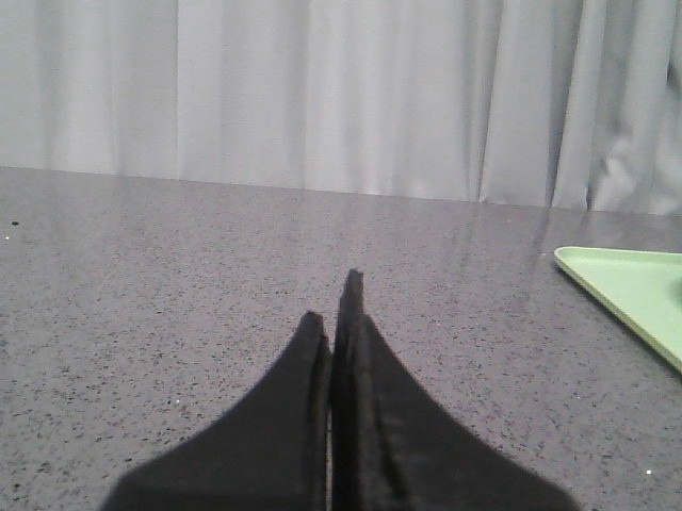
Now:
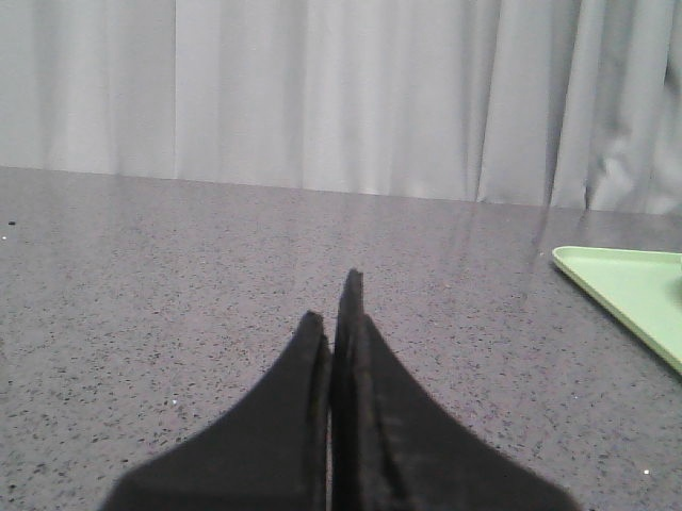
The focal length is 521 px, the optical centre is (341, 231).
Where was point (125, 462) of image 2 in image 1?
[128, 461]
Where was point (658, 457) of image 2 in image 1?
[660, 457]
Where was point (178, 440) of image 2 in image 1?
[181, 439]
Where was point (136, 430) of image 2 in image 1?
[140, 429]
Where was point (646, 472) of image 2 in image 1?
[648, 472]
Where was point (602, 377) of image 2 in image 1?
[604, 377]
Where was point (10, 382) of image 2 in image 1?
[14, 382]
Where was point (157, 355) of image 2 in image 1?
[160, 354]
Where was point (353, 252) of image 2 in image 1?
[355, 253]
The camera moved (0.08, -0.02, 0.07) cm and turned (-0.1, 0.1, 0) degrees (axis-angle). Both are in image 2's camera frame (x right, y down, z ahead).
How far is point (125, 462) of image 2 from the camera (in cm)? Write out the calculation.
Match in image 1: (128, 461)
Lens distortion: small
Corrected for the turn = (128, 461) rotated by (0.1, -0.1, 0) degrees = (127, 460)
Disparity in x = 127 - 125 = 2 px, too small to triangulate
Depth by eye ≈ 23.1 cm
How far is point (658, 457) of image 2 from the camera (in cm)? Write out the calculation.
Match in image 1: (660, 457)
Lens distortion: small
Corrected for the turn = (660, 457) rotated by (0.1, -0.1, 0) degrees = (659, 456)
Disparity in x = 659 - 658 = 1 px, too small to triangulate
Depth by eye ≈ 26.0 cm
